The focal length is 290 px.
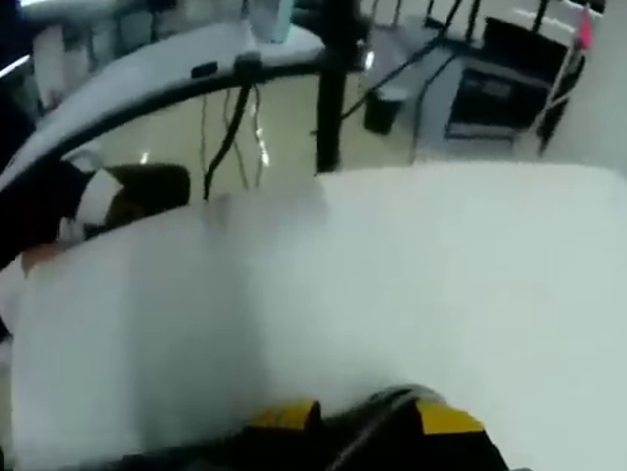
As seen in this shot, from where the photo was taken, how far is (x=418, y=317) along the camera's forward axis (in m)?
0.168

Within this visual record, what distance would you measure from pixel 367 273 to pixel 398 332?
4.8 centimetres

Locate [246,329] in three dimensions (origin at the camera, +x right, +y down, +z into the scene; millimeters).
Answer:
(-42, 56, 164)

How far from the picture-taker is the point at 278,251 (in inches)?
8.10

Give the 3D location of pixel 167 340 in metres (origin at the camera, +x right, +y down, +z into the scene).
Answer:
(-0.096, 0.063, 0.158)

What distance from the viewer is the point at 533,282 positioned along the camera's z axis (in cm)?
18.4

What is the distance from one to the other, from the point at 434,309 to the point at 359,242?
2.94 inches

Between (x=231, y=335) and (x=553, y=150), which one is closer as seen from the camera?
(x=231, y=335)

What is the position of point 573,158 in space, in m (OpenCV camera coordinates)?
(2.081, -0.750, 1.573)

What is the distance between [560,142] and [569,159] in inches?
6.68

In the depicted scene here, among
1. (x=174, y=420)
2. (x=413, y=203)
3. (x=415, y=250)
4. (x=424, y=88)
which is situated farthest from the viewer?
(x=424, y=88)

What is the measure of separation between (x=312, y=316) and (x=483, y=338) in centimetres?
11.4

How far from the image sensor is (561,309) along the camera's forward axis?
16.4 cm

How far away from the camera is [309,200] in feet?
0.805

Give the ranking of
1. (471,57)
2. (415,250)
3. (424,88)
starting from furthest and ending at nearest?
1. (424,88)
2. (471,57)
3. (415,250)

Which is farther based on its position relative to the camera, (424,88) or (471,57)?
(424,88)

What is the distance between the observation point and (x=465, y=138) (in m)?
1.729

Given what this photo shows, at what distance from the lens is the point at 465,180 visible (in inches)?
10.97

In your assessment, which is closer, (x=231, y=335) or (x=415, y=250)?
(x=231, y=335)

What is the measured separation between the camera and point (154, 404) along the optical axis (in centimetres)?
12.9

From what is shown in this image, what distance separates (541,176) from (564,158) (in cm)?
227.2

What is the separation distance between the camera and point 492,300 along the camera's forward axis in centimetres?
17.4

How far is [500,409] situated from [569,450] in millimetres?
72
